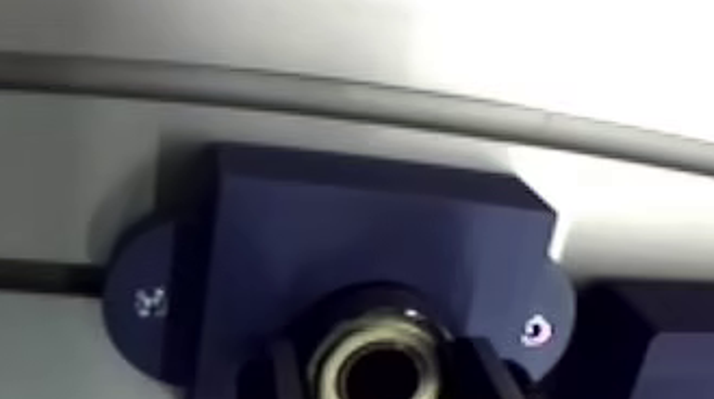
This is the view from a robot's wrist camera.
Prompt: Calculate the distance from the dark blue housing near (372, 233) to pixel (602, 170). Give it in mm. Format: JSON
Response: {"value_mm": 71}

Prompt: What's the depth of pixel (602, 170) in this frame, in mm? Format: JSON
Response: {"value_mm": 209}

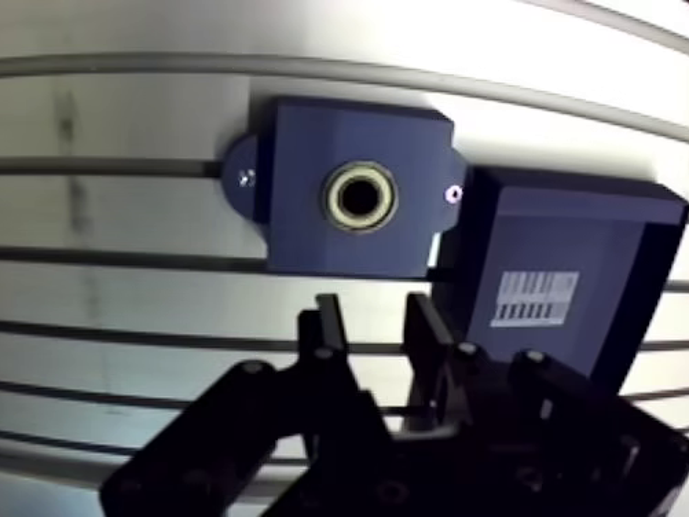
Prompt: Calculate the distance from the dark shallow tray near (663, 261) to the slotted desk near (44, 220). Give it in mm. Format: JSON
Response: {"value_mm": 337}

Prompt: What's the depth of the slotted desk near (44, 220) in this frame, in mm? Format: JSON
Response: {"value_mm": 234}

